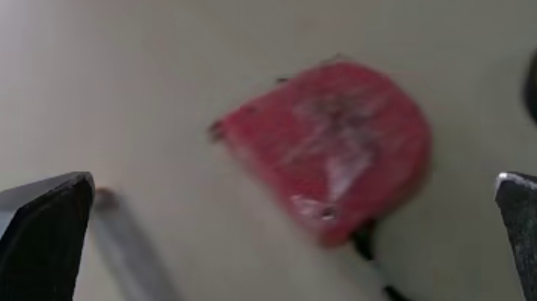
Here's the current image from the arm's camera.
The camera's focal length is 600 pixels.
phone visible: Nope
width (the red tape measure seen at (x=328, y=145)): 0.056m
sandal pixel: No sandal in this image
